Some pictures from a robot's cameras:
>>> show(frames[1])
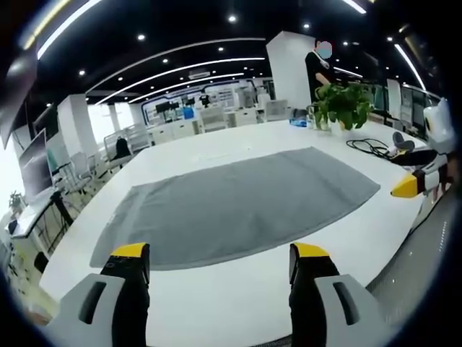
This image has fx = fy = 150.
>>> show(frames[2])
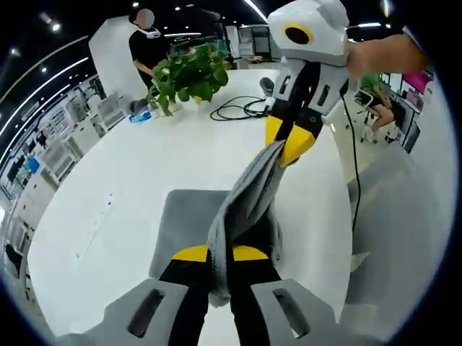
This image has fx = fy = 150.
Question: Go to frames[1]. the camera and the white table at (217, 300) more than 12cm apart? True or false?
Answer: true

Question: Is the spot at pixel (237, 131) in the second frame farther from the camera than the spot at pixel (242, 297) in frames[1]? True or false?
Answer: true

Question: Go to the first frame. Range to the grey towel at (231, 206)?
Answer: about 32.0cm

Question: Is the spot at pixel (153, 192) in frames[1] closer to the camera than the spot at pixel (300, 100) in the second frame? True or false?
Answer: false

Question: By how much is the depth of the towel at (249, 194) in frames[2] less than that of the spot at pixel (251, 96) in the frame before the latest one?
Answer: 320.5cm

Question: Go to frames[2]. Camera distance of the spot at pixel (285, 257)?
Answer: about 21.6cm

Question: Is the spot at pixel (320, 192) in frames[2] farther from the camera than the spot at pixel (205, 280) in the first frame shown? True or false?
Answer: true

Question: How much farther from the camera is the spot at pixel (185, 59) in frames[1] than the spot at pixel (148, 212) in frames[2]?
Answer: 352.3cm

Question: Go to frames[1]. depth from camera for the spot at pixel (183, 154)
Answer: about 71.8cm

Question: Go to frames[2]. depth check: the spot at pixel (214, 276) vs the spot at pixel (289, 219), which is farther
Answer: the spot at pixel (289, 219)

